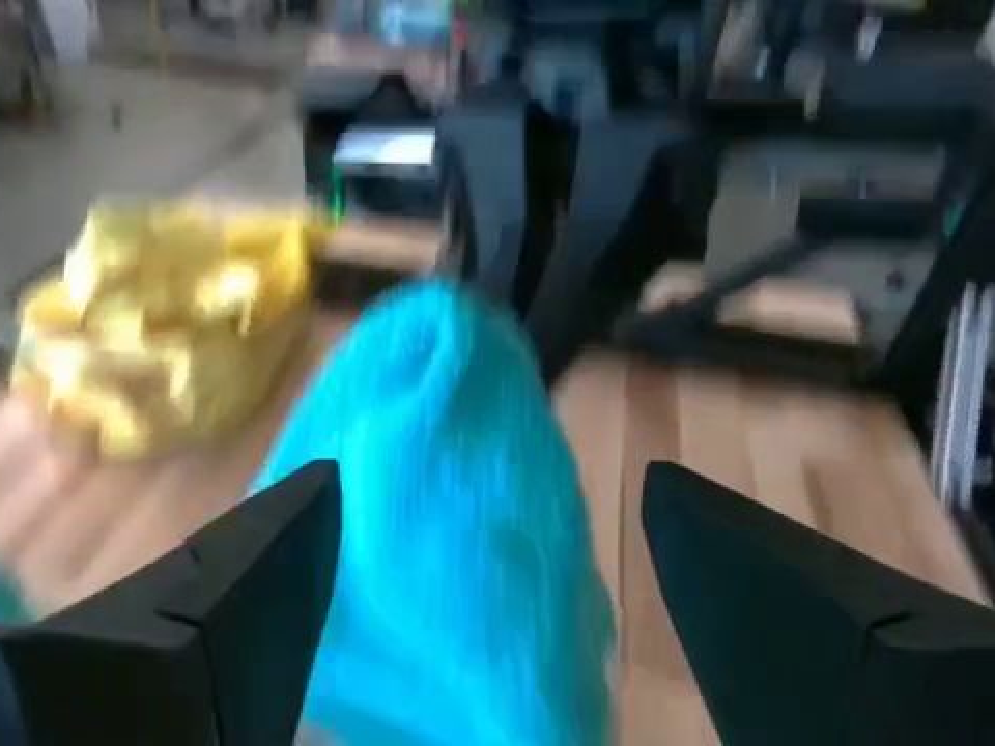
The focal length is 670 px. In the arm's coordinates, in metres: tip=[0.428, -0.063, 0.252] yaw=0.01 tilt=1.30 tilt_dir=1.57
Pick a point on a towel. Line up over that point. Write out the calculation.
Towel: at (446, 488)
Going straight down, the gripper lands at: (488, 594)
Gap right in the image ≈ -0.008 m
Gap up in the image ≈ 0.015 m
Image right, in the arm's axes = (cos(yaw), sin(yaw)) = (cos(0.01), sin(0.01)) = (1.000, 0.010)
Image up, in the arm's axes = (-sin(yaw), cos(yaw)) = (-0.010, 1.000)
Move = gap right × image right + gap up × image up = -0.008 × (1.000, 0.010) + 0.015 × (-0.010, 1.000) = (-0.008, 0.015) m
Target = tip + move = (0.428, -0.063) + (-0.008, 0.015) = (0.420, -0.048) m
Distance to move = √((-0.008)² + 0.015²) = 0.017 m
Lined up before the move (within 0.02 m)? 0.017 < 0.02, so yes
